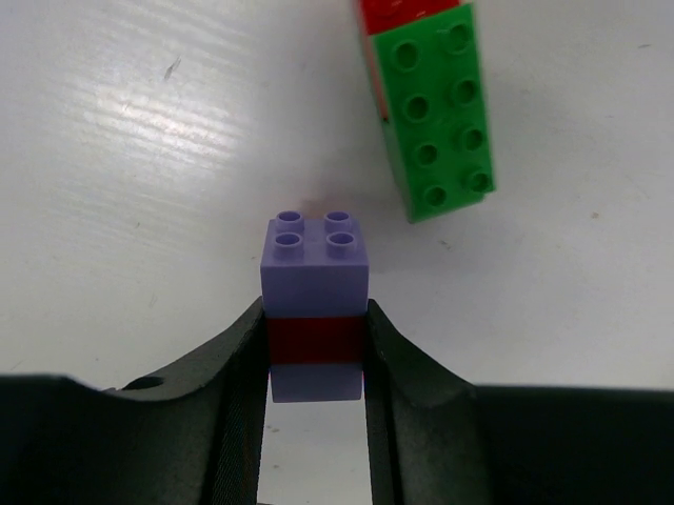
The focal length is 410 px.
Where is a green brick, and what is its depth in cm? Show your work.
Pixel: (436, 130)
Opposite edges: (420, 20), (450, 210)
Size in pixels = √((450 − 420)² + (210 − 20)²) = 192 px
Real size ≈ 6.6 cm
Distance from the camera = focal length × real size / size in pixels = 410 × 6.6 / 192 = 14.1 cm
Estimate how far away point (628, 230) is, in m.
0.21
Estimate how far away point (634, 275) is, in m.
0.23
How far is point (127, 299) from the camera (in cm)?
20.6
